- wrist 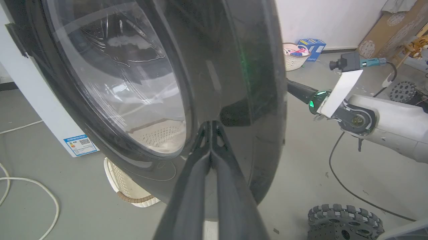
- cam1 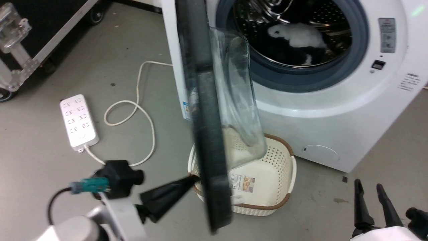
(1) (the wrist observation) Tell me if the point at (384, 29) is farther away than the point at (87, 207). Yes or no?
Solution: yes
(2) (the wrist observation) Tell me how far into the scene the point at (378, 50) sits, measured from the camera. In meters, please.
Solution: 2.34 m
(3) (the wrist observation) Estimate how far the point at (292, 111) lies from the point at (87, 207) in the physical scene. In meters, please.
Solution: 1.15 m
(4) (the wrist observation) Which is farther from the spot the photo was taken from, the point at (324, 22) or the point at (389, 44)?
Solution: the point at (389, 44)
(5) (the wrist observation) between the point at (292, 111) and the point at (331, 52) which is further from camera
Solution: the point at (331, 52)
